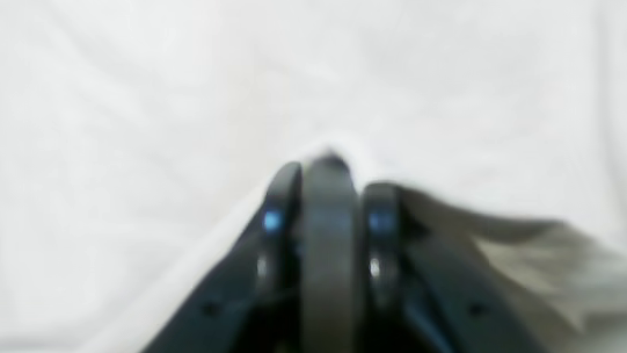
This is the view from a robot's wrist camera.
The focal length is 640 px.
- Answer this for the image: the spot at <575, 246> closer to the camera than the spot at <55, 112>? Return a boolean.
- true
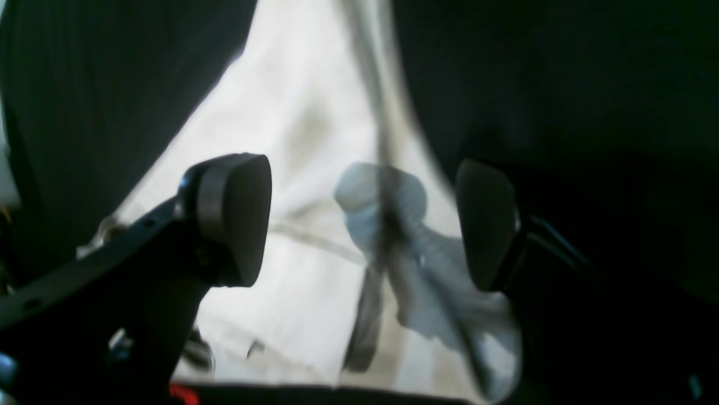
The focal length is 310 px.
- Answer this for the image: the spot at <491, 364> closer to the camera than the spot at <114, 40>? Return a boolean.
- true
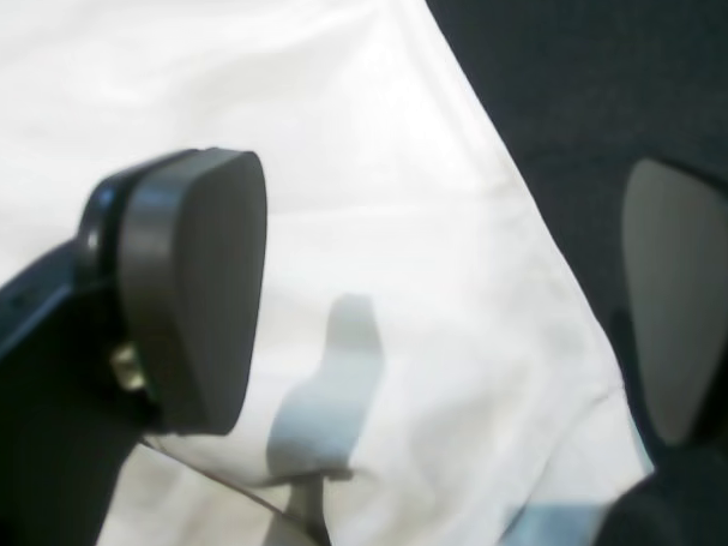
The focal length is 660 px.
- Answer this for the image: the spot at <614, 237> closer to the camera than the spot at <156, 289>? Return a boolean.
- false
